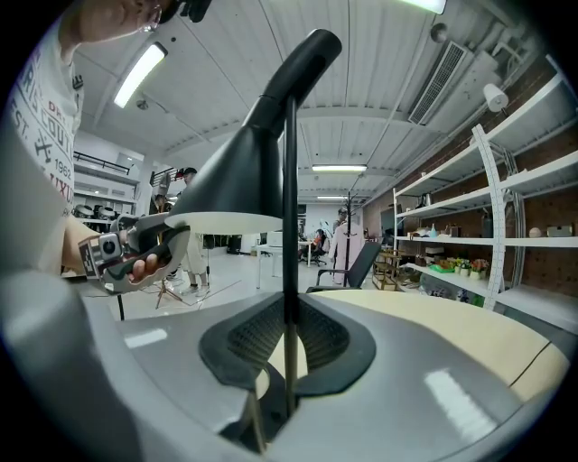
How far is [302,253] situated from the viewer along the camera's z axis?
14.659 ft

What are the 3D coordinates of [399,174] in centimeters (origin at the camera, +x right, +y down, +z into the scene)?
(278.9, -137.6, 284.5)

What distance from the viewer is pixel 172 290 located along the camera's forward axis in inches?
70.44

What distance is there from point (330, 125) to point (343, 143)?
0.568m

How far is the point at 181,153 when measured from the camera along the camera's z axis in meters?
2.619

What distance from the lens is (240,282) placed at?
2.513 metres

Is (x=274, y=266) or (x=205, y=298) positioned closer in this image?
(x=205, y=298)

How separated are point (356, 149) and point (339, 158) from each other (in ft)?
1.717

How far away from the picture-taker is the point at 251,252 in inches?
202.47

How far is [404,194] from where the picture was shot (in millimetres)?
2073

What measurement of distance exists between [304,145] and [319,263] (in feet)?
11.241

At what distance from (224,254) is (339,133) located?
17.486ft

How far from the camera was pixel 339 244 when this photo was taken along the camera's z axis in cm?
216.2

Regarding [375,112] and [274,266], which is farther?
[274,266]

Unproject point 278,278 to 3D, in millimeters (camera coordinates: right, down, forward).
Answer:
(-287, 1119, 2890)

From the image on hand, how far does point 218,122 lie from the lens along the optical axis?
1854mm
